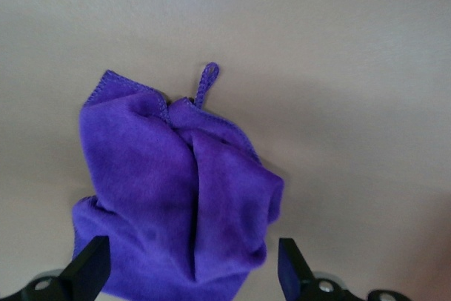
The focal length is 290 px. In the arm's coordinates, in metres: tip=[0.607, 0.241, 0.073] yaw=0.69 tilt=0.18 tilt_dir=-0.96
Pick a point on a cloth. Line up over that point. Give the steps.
Cloth: pixel (185, 204)
Going straight down, the gripper lands at: (201, 203)
Offset right in the picture ≈ -0.012 m
Offset up in the picture ≈ -0.002 m
Picture right, in the arm's axes = (cos(yaw), sin(yaw)) = (cos(0.69), sin(0.69)) = (0.771, 0.637)
Picture up, in the arm's axes = (-sin(yaw), cos(yaw)) = (-0.637, 0.771)
Move = offset right × picture right + offset up × picture up = -0.012 × (0.771, 0.637) + (-0.002) × (-0.637, 0.771) = (-0.008, -0.009) m
Goal = tip + move = (0.607, 0.241) + (-0.008, -0.009) = (0.599, 0.232) m
Length of the move = √((-0.008)² + (-0.009)²) = 0.012 m
Lined up before the move (within 0.02 m)? 0.012 < 0.02, so yes
